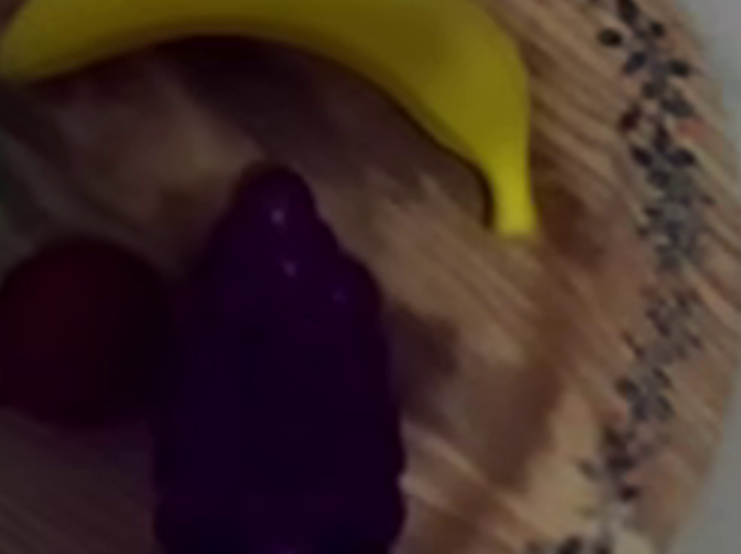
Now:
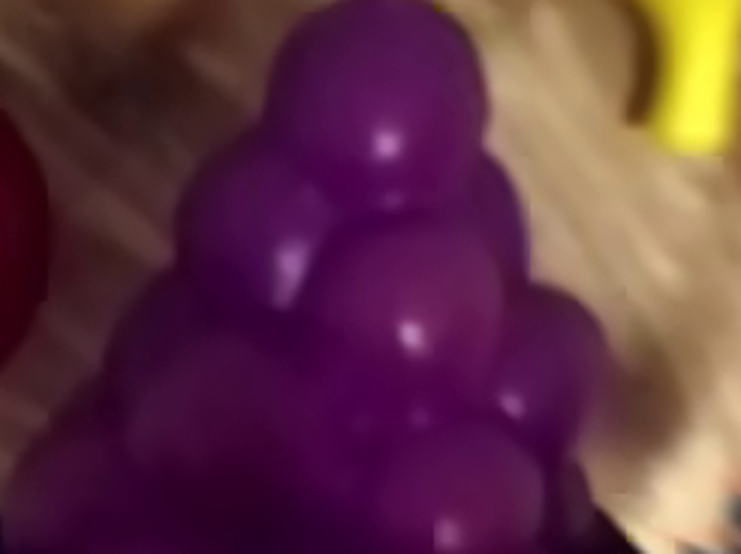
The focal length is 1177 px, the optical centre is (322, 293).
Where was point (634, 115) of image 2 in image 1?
[486, 223]
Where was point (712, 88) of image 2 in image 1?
[520, 196]
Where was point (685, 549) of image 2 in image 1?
[576, 464]
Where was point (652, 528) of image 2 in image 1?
[552, 454]
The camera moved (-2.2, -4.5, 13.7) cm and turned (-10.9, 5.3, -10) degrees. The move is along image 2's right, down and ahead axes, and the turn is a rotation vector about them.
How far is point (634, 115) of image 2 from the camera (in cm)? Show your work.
Match in image 1: (486, 223)
Lens distortion: too large to triangulate
Estimated depth ≈ 16.0 cm
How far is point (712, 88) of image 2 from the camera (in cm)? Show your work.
Match in image 1: (520, 196)
Lens distortion: too large to triangulate
Estimated depth ≈ 15.0 cm
